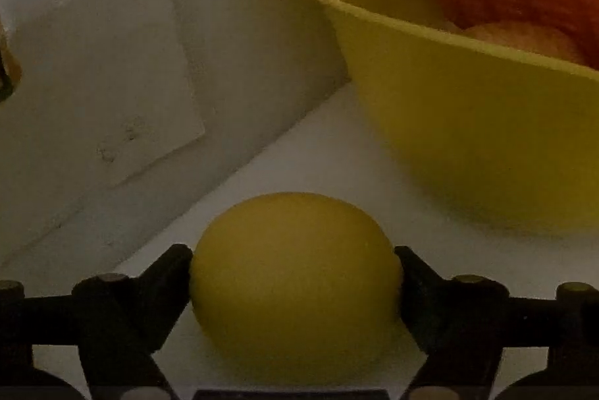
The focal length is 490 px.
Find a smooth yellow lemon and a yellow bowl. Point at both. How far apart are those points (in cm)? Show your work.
Smooth yellow lemon: pixel (293, 278), depth ≈ 10.6 cm
Yellow bowl: pixel (528, 141), depth ≈ 10.7 cm
Difference in the image plane ≈ 6.3 cm
Depth difference = 10.7 - 10.6 = 0.1 cm
Distance = sqrt(difference in the image plane^2 + depth difference^2) = sqrt(6.3^2 + 0.1^2) = 6.3 cm
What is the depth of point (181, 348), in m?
0.16
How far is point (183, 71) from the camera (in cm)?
18.2
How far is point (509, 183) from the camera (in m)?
0.13
